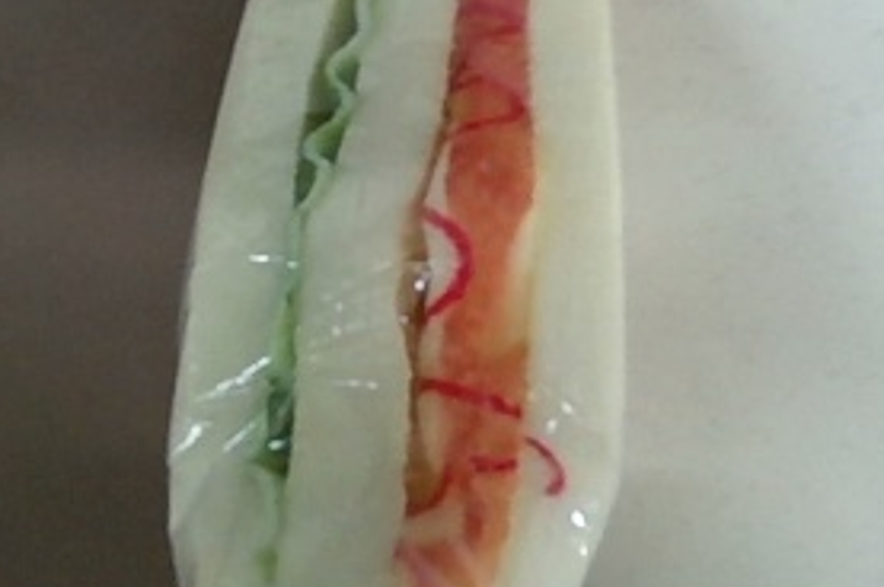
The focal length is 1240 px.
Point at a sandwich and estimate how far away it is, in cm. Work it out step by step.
Location: (403, 368)
Edge pixels: (173, 416), (623, 416)
Span in pixels = 623 - 173 = 450 px
True span ≈ 5.1 cm
Depth = focal length × true span / span in pixels = 1240 × 5.1 / 450 = 14.1 cm
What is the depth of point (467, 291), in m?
0.14
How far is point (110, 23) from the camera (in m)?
0.21
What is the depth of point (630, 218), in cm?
20.1
